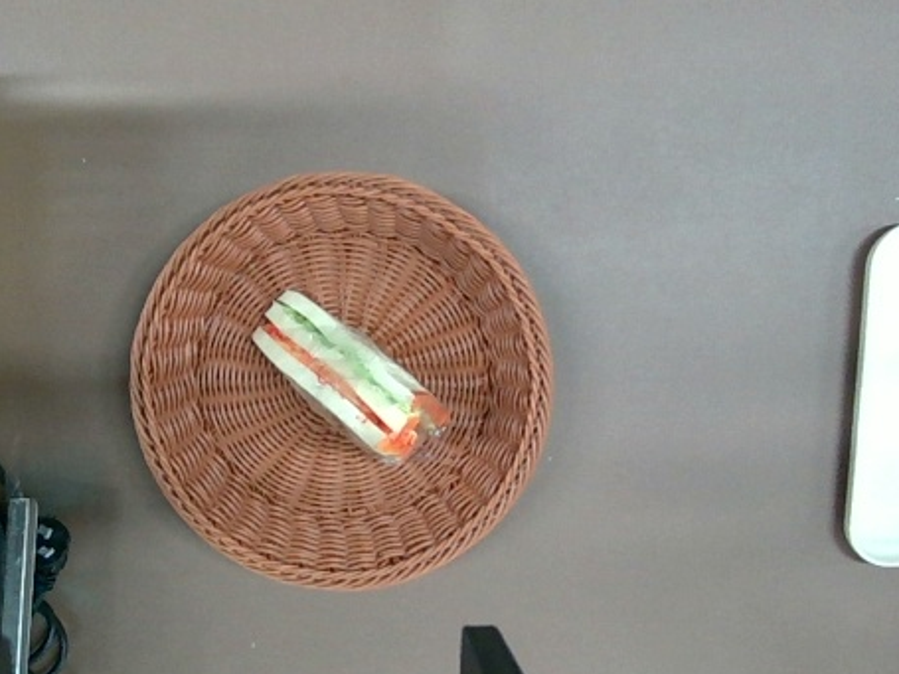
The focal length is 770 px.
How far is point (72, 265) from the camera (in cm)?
57.8
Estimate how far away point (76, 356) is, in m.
0.587
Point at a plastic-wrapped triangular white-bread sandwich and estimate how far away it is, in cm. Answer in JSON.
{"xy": [330, 362], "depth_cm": 49.7}
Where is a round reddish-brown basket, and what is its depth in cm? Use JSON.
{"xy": [255, 471], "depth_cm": 58.7}
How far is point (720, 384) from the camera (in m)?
0.588
